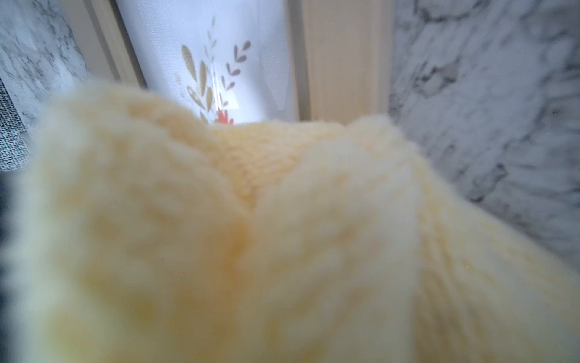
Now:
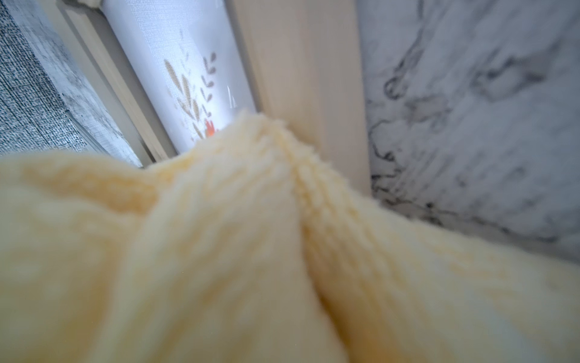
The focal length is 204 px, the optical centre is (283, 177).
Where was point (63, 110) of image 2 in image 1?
[19, 131]
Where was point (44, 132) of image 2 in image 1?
out of view
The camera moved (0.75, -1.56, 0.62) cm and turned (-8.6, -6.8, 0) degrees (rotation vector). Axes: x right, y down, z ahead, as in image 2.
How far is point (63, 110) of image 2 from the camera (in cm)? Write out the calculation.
In image 1: (19, 131)
Lens distortion: small
Without the rotation = (19, 131) rotated by (8.6, 6.8, 0) degrees = (66, 106)
Parallax in y = 106 - 110 = -4 px, too small to triangulate
Depth ≈ 44.7 cm
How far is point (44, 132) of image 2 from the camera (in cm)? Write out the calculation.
In image 1: out of view, so can't triangulate
Depth ≈ 44.5 cm
